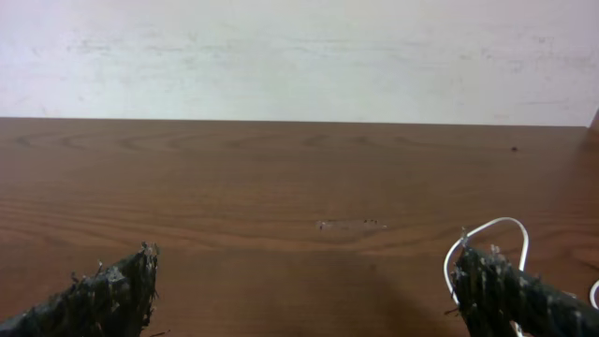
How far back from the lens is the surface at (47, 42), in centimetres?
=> Roughly 55.1 cm from the viewpoint.
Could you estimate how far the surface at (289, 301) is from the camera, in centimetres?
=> 27.1 cm or so.
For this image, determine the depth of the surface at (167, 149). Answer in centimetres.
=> Estimated at 51.1 cm.
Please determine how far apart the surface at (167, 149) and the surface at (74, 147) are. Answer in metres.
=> Estimated: 0.162 m.
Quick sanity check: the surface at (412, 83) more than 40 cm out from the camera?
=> yep
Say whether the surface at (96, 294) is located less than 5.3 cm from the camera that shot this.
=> nope
